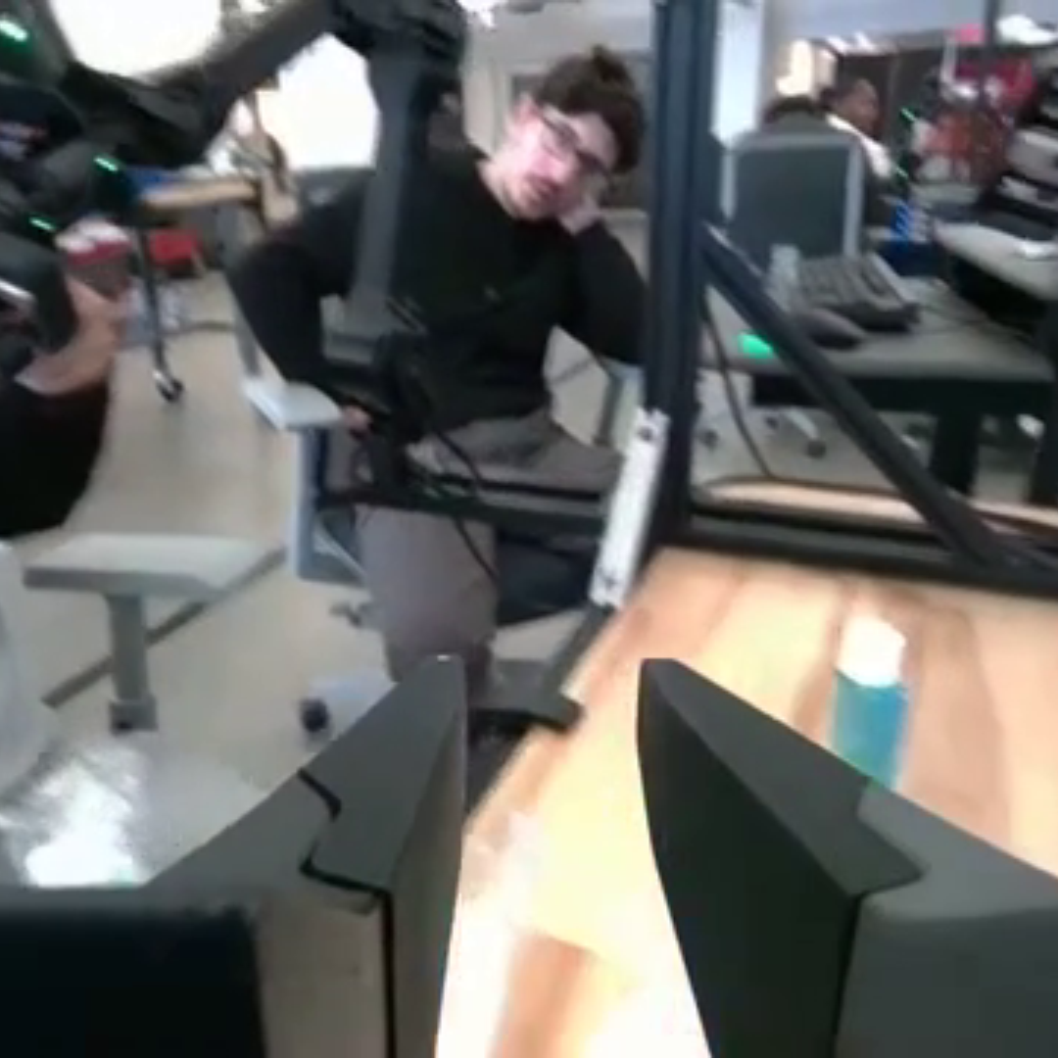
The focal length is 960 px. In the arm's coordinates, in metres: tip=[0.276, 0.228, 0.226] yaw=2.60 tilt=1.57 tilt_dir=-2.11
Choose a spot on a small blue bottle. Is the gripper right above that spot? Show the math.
Small blue bottle: pixel (868, 674)
Where the gripper would land: below the picture
Offset right in the picture ≈ 0.159 m
Offset up in the picture ≈ 0.281 m
Picture right, in the arm's axes = (cos(yaw), sin(yaw)) = (cos(2.60), sin(2.60)) = (-0.857, 0.516)
Picture up, in the arm's axes = (-sin(yaw), cos(yaw)) = (-0.516, -0.857)
Move = offset right × picture right + offset up × picture up = 0.159 × (-0.857, 0.516) + 0.281 × (-0.516, -0.857) = (-0.281, -0.159) m
Goal = tip + move = (0.276, 0.228) + (-0.281, -0.159) = (-0.005, 0.069) m
Distance to move = √((-0.281)² + (-0.159)²) = 0.323 m
Lined up (within 0.02 m)? 0.323 ≥ 0.02, so no
